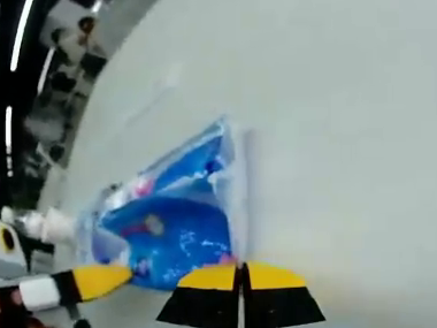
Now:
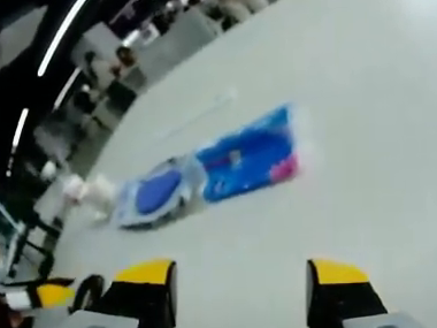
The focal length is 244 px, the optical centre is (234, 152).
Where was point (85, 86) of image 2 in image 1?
[62, 65]
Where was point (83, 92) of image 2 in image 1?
[60, 72]
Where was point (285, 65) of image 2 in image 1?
[232, 24]
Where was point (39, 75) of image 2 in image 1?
[13, 70]
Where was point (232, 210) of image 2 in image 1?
hidden
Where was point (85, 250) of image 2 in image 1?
hidden
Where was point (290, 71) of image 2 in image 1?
[237, 38]
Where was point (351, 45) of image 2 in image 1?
out of view
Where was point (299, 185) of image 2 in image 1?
hidden
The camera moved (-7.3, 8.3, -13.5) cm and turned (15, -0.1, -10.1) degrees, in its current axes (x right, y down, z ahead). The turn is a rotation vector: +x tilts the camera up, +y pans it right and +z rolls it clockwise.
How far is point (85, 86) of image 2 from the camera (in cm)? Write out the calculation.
Same point in image 1: (62, 65)
Lens distortion: too large to triangulate
Depth by eye ≈ 396.9 cm
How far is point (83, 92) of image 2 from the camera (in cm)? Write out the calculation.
Same point in image 1: (60, 72)
Lens distortion: too large to triangulate
Depth by eye ≈ 395.8 cm
